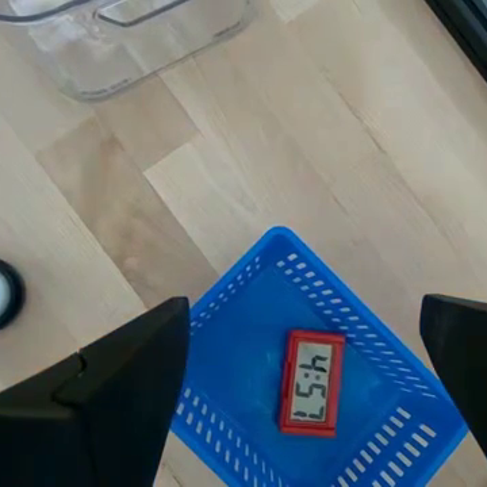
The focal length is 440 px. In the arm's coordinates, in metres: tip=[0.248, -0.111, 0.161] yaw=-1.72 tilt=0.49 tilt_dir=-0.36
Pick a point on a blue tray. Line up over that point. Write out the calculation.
Blue tray: pixel (244, 271)
Where the gripper would land: (256, 304)
Offset right in the image ≈ -0.010 m
Offset up in the image ≈ 0.020 m
Image right, in the arm's axes = (cos(yaw), sin(yaw)) = (cos(-1.72), sin(-1.72)) = (-0.149, -0.989)
Image up, in the arm's axes = (-sin(yaw), cos(yaw)) = (0.989, -0.149)
Move = offset right × image right + offset up × image up = -0.010 × (-0.149, -0.989) + 0.020 × (0.989, -0.149) = (0.021, 0.007) m
Target = tip + move = (0.248, -0.111) + (0.021, 0.007) = (0.269, -0.104) m
Length of the move = √(0.021² + 0.007²) = 0.022 m
Already lined up (within 0.02 m)? 0.022 ≥ 0.02, so no
